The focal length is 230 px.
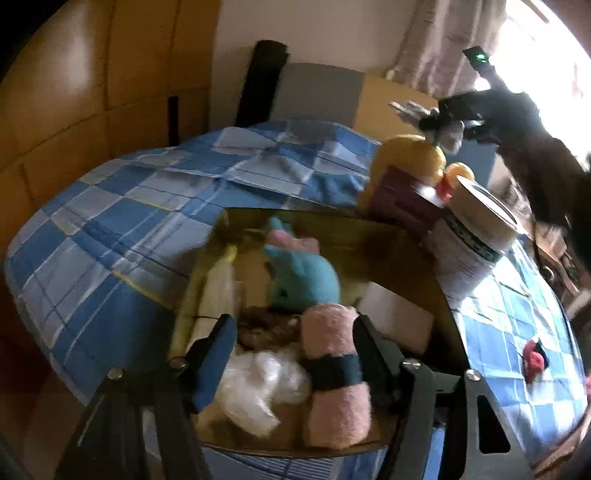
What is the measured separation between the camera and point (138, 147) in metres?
0.736

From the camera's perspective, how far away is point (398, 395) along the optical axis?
6.2 cm

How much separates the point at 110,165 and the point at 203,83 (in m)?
0.870

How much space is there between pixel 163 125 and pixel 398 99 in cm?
108.7

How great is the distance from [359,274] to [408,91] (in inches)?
37.53

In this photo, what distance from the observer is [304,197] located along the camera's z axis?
433mm

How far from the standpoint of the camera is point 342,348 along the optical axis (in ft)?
0.547

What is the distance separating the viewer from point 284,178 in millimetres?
479

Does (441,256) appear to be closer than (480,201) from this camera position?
No

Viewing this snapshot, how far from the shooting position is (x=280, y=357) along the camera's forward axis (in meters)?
0.173

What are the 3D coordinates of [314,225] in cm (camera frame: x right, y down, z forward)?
(3.0, -4.6, 32.1)

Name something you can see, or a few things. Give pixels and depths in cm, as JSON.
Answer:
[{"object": "cardboard box", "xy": [402, 254], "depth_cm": 31.8}]

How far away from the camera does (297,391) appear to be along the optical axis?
0.515 feet

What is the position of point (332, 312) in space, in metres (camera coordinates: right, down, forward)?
(0.032, 0.046, 0.183)

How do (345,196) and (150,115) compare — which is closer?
(345,196)

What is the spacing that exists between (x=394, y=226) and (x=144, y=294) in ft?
1.162

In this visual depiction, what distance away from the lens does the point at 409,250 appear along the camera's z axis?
302 millimetres

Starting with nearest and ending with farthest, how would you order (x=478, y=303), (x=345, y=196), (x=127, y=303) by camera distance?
1. (x=127, y=303)
2. (x=478, y=303)
3. (x=345, y=196)
